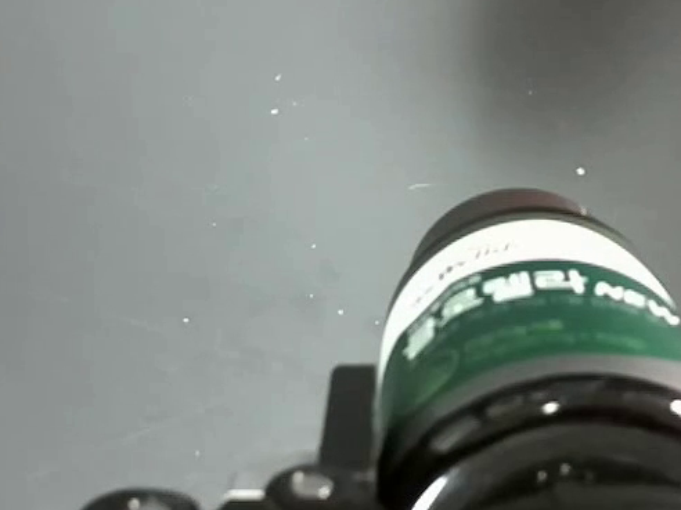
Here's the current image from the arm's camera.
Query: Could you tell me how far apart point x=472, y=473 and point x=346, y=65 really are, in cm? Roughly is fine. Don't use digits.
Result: Twenty-eight centimetres.
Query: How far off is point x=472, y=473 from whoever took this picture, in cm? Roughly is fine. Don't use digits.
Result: Thirteen centimetres.
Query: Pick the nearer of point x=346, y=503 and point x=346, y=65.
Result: Point x=346, y=503.
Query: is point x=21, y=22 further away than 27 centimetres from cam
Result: Yes.
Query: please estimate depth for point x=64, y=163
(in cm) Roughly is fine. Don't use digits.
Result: Forty-two centimetres.
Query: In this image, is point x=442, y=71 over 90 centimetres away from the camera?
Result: No.
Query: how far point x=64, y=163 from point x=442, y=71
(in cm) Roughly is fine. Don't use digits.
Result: Sixteen centimetres.
